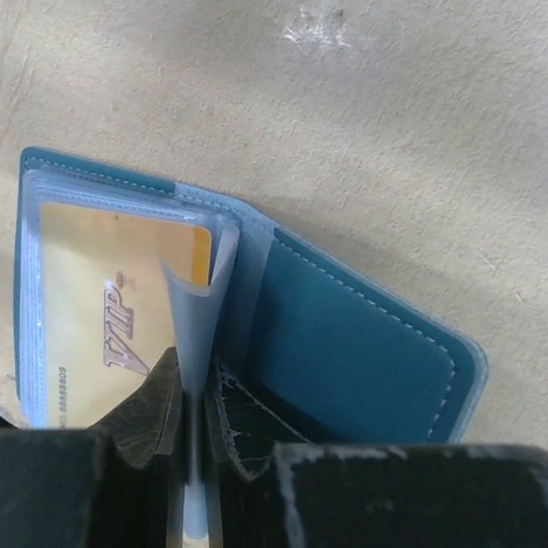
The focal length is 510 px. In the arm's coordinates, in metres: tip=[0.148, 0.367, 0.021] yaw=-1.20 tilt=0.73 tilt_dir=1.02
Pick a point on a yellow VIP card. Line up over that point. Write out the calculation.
Yellow VIP card: at (95, 291)
Spot straight below the gripper: (214, 349)
Offset right in the picture ≈ -0.036 m
Offset up in the picture ≈ 0.017 m
Picture right, in the arm's axes = (cos(yaw), sin(yaw)) = (cos(-1.20), sin(-1.20)) = (0.362, -0.932)
Picture up, in the arm's axes = (-sin(yaw), cos(yaw)) = (0.932, 0.362)
Move = offset right × picture right + offset up × picture up = -0.036 × (0.362, -0.932) + 0.017 × (0.932, 0.362) = (0.003, 0.040) m
New position = tip + move = (0.148, 0.367) + (0.003, 0.040) = (0.151, 0.407) m
Length of the move = √(0.003² + 0.040²) = 0.040 m
Lined up before the move (within 0.02 m)? 0.040 ≥ 0.02, so no
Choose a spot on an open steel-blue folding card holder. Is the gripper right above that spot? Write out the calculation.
Open steel-blue folding card holder: at (363, 338)
Spot straight below the gripper: (214, 349)
Offset right in the picture ≈ 0.047 m
Offset up in the picture ≈ 0.015 m
Picture right, in the arm's axes = (cos(yaw), sin(yaw)) = (cos(-1.20), sin(-1.20)) = (0.362, -0.932)
Picture up, in the arm's axes = (-sin(yaw), cos(yaw)) = (0.932, 0.362)
Move = offset right × picture right + offset up × picture up = 0.047 × (0.362, -0.932) + 0.015 × (0.932, 0.362) = (0.031, -0.038) m
New position = tip + move = (0.148, 0.367) + (0.031, -0.038) = (0.179, 0.329) m
Length of the move = √(0.031² + (-0.038)²) = 0.049 m
Lined up (within 0.02 m)? 0.049 ≥ 0.02, so no
